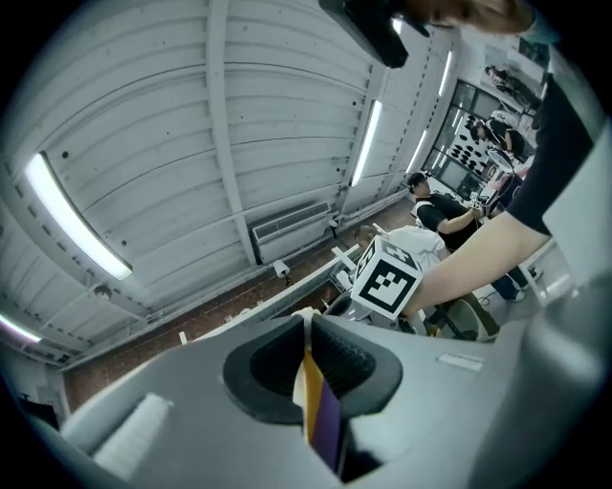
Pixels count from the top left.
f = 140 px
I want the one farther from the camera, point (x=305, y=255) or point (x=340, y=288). Point (x=305, y=255) is deeper.
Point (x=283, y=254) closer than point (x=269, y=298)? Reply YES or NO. NO
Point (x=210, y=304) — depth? 179cm.
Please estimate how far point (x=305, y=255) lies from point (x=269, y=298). I get 96cm.
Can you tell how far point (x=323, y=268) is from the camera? Looks like 166cm.
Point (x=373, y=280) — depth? Roughly 15cm.
